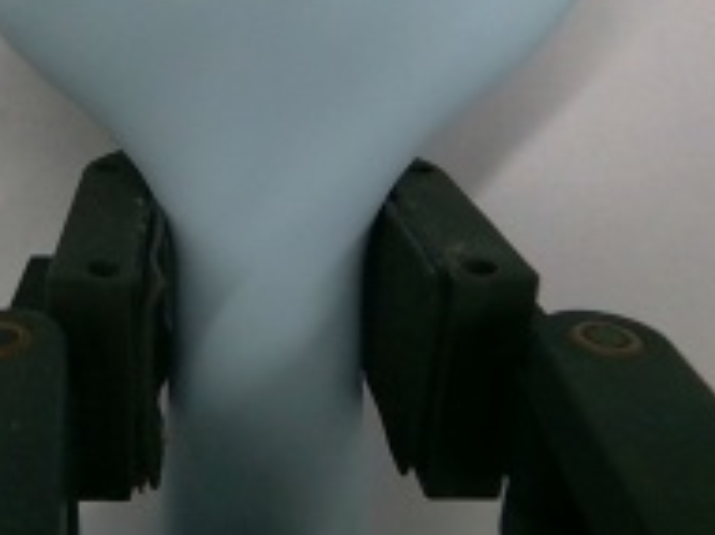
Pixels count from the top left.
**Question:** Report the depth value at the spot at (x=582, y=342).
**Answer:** Approximately 75 millimeters.

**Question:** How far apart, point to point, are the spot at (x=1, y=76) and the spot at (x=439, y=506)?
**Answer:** Approximately 87 millimeters.

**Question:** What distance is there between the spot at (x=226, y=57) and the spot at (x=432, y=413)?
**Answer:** Approximately 39 millimeters.

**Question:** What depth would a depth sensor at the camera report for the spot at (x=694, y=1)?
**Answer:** Approximately 118 millimeters.

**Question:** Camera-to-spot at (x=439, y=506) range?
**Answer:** Approximately 122 millimeters.

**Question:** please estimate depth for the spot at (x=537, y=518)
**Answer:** Approximately 76 millimeters.

